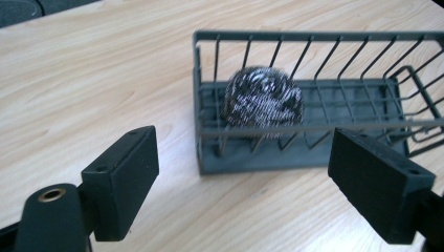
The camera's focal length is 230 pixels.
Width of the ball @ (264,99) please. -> Approximately 0.062m.
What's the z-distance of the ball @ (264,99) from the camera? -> Maybe 0.181m.
